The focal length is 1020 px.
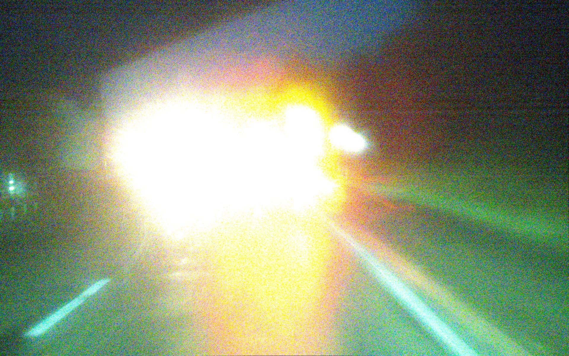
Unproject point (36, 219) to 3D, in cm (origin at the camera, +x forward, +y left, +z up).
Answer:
(2628, 638, -117)

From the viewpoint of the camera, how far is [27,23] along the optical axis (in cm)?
3316

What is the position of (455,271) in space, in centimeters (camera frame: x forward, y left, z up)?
(1163, -198, -110)

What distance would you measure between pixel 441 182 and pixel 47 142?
1497 inches

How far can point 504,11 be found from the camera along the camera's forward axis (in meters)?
34.0

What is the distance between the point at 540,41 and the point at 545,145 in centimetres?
505

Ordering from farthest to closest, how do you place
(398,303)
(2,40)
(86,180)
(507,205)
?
(86,180), (2,40), (507,205), (398,303)

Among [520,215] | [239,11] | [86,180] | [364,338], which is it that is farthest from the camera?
[86,180]

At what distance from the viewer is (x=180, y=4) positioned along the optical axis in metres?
28.1

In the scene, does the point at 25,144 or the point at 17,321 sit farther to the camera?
the point at 25,144

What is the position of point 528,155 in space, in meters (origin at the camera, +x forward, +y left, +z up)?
(30.46, -7.37, 0.56)

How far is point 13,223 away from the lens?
78.5ft

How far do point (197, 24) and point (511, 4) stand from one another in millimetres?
10500

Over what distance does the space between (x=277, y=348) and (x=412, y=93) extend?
47885mm

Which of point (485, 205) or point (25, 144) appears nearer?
point (485, 205)

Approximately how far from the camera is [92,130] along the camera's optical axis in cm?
4319

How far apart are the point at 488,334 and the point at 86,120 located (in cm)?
3622

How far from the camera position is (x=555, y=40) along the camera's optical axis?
109 feet

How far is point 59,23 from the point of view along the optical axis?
3020 centimetres

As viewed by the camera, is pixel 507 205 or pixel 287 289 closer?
pixel 287 289

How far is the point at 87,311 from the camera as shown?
10.2 metres

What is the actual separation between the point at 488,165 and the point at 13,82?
19848 millimetres

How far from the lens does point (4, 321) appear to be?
30.8 ft
